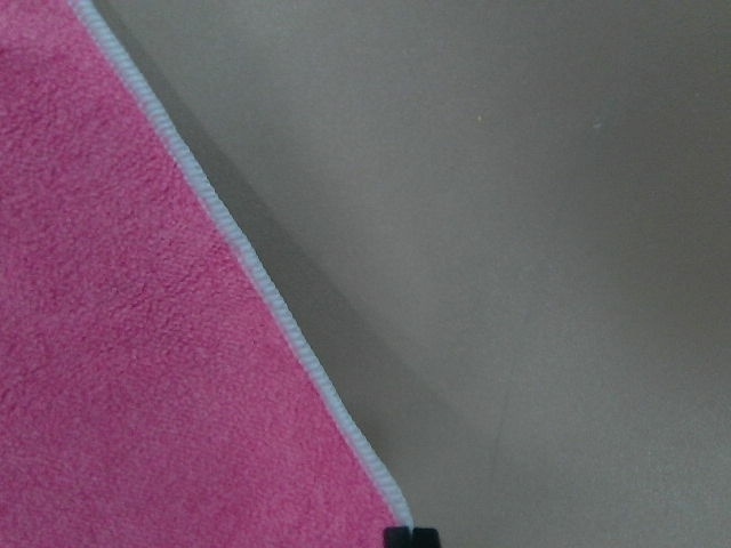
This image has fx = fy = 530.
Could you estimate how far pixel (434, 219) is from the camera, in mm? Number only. 185
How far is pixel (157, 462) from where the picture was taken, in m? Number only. 0.166
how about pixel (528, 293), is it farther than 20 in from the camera No
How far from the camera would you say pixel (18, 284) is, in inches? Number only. 6.5
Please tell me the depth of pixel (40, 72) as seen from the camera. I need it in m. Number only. 0.166
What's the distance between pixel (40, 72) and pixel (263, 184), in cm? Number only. 7.7
